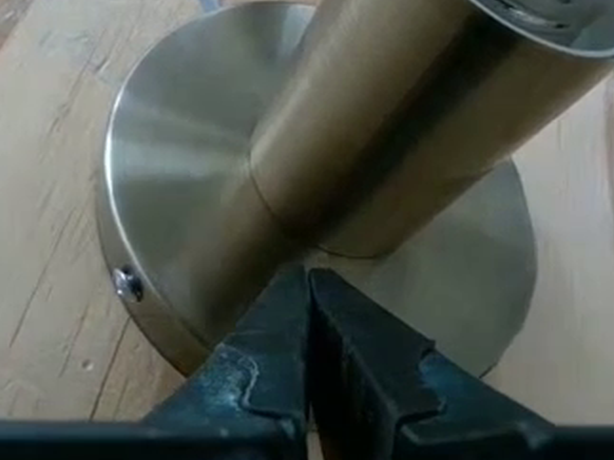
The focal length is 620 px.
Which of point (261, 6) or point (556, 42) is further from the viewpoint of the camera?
point (261, 6)

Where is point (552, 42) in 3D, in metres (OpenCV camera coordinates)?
(0.031, -0.024, 0.080)

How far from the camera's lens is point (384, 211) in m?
0.110

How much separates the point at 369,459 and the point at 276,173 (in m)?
0.058

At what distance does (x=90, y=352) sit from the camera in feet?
0.375

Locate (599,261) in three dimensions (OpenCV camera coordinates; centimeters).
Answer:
(8.0, 0.8, 17.6)

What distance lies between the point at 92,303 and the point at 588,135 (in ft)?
0.524

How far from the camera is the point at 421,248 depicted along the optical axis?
0.428 ft

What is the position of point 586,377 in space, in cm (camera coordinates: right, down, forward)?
(6.7, 3.5, 15.7)

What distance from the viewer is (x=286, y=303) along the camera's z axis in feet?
0.295

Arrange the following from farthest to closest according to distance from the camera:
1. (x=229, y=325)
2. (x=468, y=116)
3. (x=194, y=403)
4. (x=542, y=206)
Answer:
(x=542, y=206) > (x=229, y=325) > (x=468, y=116) > (x=194, y=403)

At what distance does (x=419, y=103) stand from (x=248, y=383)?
47mm

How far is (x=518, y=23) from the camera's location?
7.8 centimetres

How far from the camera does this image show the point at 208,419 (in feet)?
0.194

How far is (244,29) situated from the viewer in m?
0.139

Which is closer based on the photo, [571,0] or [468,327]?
[571,0]

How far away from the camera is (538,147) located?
0.189m

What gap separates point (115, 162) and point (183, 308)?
32mm

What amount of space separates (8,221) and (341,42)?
0.075m

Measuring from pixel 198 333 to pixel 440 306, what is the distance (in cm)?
4.9

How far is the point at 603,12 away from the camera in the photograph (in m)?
0.081

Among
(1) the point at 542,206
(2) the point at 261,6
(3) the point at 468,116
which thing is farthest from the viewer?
(1) the point at 542,206

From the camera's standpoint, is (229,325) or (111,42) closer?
(229,325)
